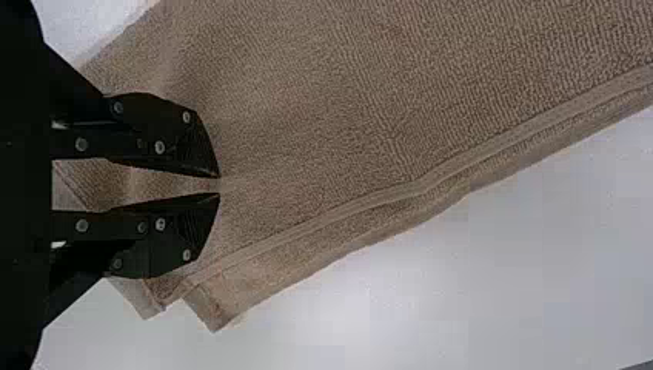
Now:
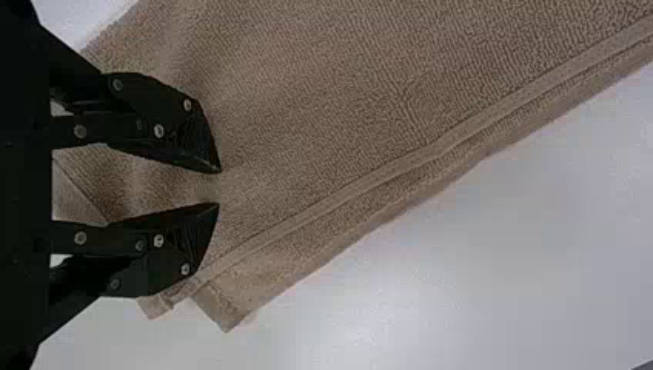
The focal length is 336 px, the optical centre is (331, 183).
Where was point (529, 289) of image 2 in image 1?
[508, 290]
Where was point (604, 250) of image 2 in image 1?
[587, 260]
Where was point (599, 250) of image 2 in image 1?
[583, 259]
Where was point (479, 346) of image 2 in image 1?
[453, 339]
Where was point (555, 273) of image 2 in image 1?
[535, 277]
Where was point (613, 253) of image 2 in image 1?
[596, 263]
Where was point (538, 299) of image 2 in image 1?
[515, 301]
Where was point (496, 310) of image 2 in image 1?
[473, 307]
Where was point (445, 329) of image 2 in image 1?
[421, 320]
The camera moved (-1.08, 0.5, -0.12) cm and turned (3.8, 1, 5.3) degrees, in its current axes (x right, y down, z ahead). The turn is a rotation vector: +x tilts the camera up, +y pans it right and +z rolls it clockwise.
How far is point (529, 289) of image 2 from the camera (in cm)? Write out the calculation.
Same point in image 1: (508, 290)
Lens distortion: small
Without the rotation = (508, 290) rotated by (-3.8, -1, -5.3) degrees = (515, 297)
Parallax in x = 515 - 529 = -14 px
Pixels from centre = 515 - 331 = 184 px
Depth = (focal length · move right - pixels from centre · move ahead) / parallax = (336 · (-1.08) - 184 · (-0.12)) / (-14) = (-362.88 - (-22.08)) / (-14) = -340.8 / (-14) = 24.3 cm
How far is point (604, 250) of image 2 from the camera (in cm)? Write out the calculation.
Same point in image 1: (587, 260)
Lens distortion: small
Without the rotation = (587, 260) rotated by (-3.8, -1, -5.3) degrees = (589, 259)
Parallax in x = 589 - 604 = -15 px
Pixels from centre = 589 - 331 = 258 px
Depth = (focal length · move right - pixels from centre · move ahead) / parallax = (336 · (-1.08) - 258 · (-0.12)) / (-15) = (-362.88 - (-30.96)) / (-15) = -331.92 / (-15) = 22.1 cm
